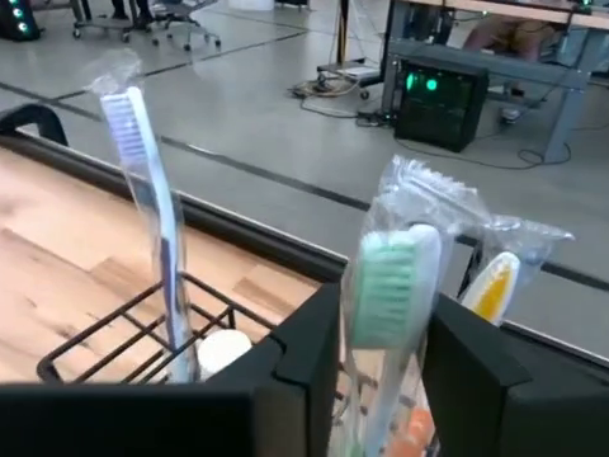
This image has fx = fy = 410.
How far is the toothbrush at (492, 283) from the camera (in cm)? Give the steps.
Real size: about 1.2 cm
Opposite edges: (478, 276), (512, 293)
Apparent size = sqrt((512 - 478)^2 + (293 - 276)^2) = 38 px
Distance from the camera = focal length * real size / apparent size = 410 * 1.2 / 38 = 12.9 cm
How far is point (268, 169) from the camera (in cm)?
233.3
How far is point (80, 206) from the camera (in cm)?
42.8
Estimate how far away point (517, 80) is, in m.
2.64
